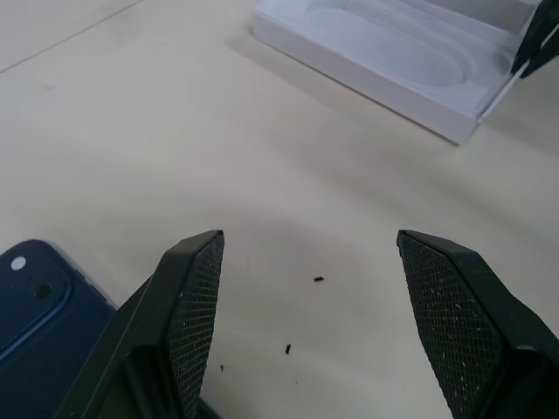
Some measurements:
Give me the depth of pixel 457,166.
7.5in.
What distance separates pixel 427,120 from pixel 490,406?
7.1in.
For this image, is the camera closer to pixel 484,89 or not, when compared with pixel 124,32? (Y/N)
Y.
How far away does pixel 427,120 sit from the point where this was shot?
8.1in.
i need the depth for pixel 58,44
10.3in.
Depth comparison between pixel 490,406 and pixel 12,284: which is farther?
Pixel 12,284.
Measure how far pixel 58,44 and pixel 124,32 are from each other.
2.0in.
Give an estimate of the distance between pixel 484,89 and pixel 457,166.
2.7in.
